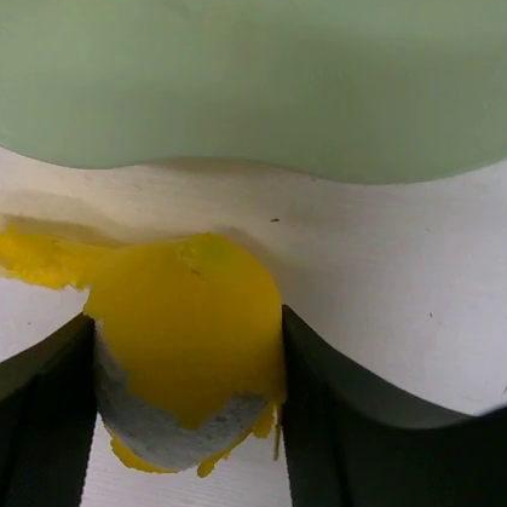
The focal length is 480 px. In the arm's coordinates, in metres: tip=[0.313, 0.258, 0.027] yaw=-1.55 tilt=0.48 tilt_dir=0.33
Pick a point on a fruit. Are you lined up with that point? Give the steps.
Fruit: pixel (182, 327)
Spot straight below the gripper: (192, 314)
Offset right in the image ≈ 0.003 m
Offset up in the image ≈ 0.013 m, after correcting for the viewing angle (in raw pixels, the point is below the landing spot)
Image right, in the arm's axes = (cos(yaw), sin(yaw)) = (cos(-1.55), sin(-1.55)) = (0.021, -1.000)
Image up, in the arm's axes = (-sin(yaw), cos(yaw)) = (1.000, 0.021)
Move = offset right * image right + offset up * image up = 0.003 * (0.021, -1.000) + 0.013 * (1.000, 0.021) = (0.013, -0.003) m
Target = tip + move = (0.313, 0.258) + (0.013, -0.003) = (0.326, 0.255) m
Length of the move = sqrt(0.013^2 + (-0.003)^2) = 0.013 m
Lined up (within 0.02 m)? 0.013 < 0.02, so yes
